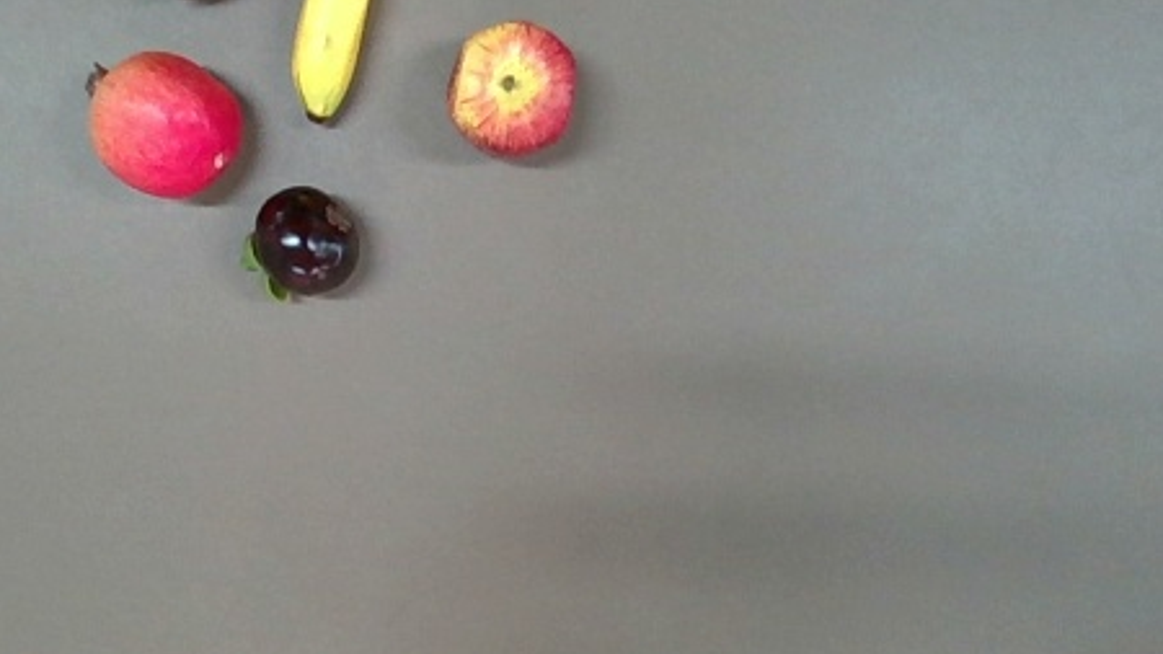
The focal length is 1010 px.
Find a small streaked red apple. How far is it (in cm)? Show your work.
Location: (515, 71)
Edges: (511, 21), (511, 156)
Span in the image = 156 - 21 = 135 px
Physical span ≈ 6.8 cm
Depth = focal length · physical span / span in the image = 1010 · 6.8 / 135 = 50.9 cm
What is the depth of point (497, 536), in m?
0.629
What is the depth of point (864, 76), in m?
0.572
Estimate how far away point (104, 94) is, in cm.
52.8
